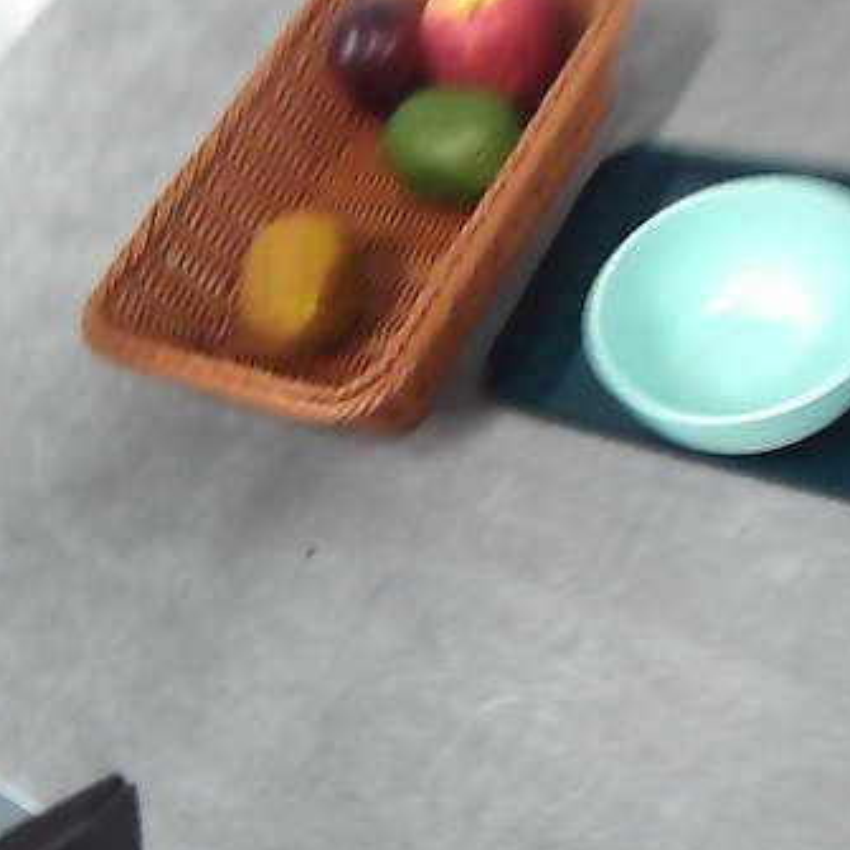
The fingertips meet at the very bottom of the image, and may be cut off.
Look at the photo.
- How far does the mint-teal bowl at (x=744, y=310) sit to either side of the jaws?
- It comes to 8.0 centimetres to the right.
